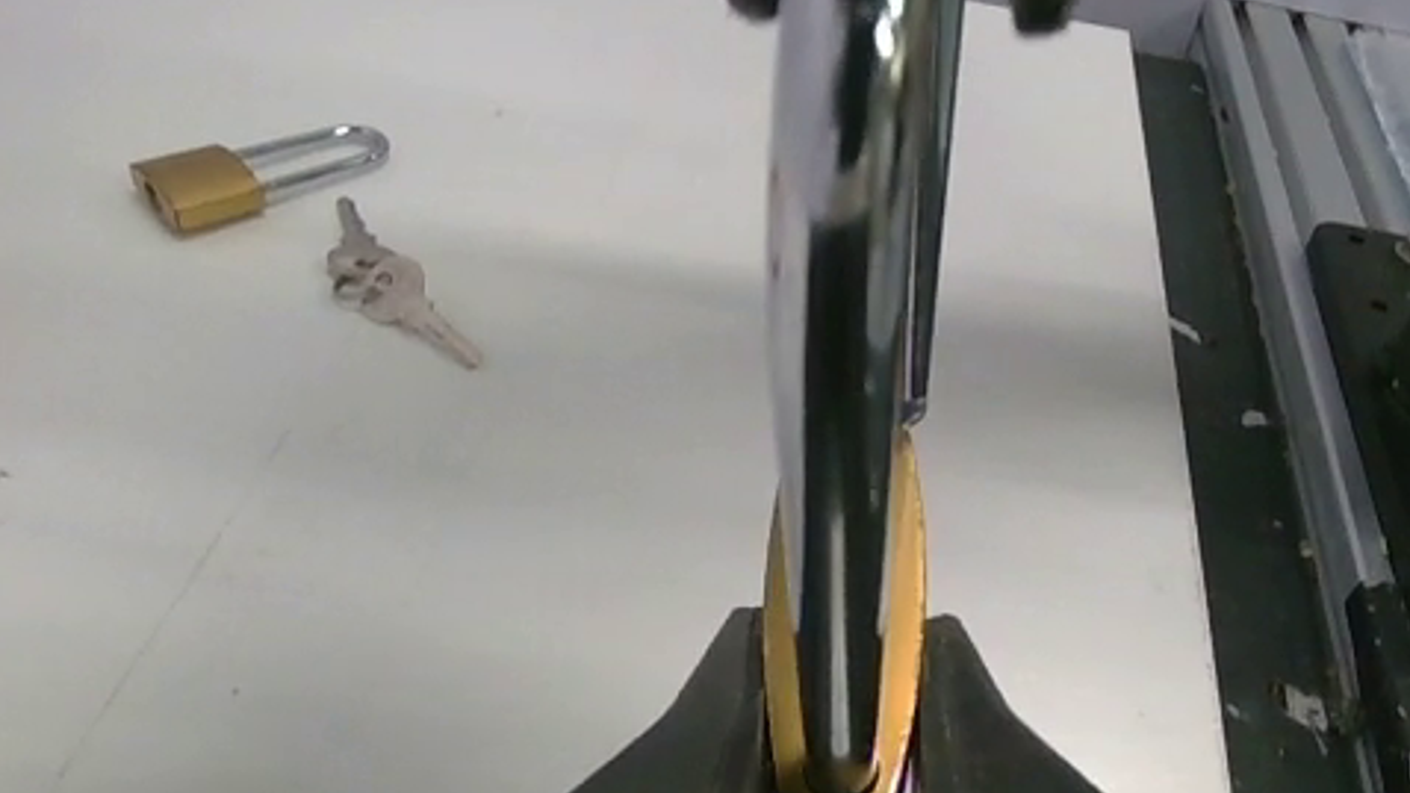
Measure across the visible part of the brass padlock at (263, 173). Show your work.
True size ~ 7.3 cm
Opposite edges: (150, 201), (388, 144)
Size in pixels = sqrt((388 - 150)**2 + (201 - 144)**2) = 245 px
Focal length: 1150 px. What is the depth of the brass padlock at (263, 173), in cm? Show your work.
Distance from the camera = focal length * true size / size in pixels = 1150 * 7.3 / 245 = 34.3 cm
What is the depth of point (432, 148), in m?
0.385
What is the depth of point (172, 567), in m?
0.257
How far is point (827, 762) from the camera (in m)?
0.101
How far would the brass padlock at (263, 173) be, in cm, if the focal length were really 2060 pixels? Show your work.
Distance from the camera = focal length * true size / size in pixels = 2060 * 7.3 / 245 = 61.4 cm
